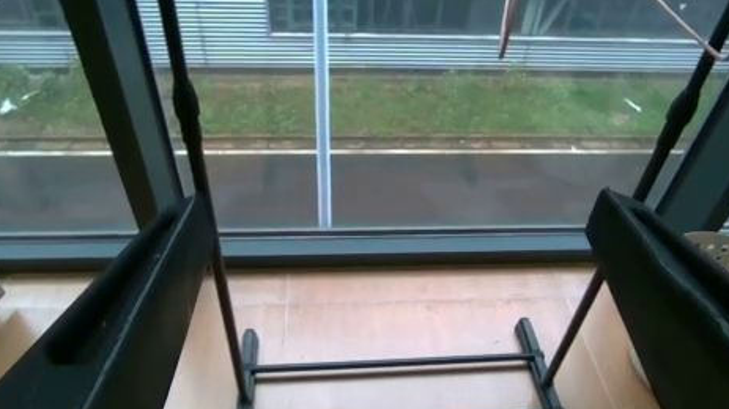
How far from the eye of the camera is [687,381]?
0.12 meters

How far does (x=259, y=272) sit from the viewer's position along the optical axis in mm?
510

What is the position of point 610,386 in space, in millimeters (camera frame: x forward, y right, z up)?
(420, 207, -153)

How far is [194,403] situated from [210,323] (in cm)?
7.8

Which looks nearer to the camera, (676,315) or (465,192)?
(676,315)

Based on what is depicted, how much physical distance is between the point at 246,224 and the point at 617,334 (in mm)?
372

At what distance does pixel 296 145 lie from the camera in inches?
20.89

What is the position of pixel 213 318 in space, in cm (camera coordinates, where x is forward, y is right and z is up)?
(46.1, -13.7, -10.4)

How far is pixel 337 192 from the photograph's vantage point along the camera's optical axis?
21.42 inches

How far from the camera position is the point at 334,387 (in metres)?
0.41

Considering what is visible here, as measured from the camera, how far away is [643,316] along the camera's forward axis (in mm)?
134

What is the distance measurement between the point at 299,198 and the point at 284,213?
0.072 feet

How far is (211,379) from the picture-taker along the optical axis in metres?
0.42

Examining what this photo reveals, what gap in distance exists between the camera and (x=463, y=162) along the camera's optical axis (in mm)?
567

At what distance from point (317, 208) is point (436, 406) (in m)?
0.23

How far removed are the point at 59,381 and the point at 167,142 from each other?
375 millimetres

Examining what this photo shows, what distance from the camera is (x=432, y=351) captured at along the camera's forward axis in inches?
17.50

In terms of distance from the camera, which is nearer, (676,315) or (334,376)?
(676,315)

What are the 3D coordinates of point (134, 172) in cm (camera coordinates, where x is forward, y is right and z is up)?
(39.7, -17.8, 2.5)

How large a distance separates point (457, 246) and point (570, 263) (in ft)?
0.41
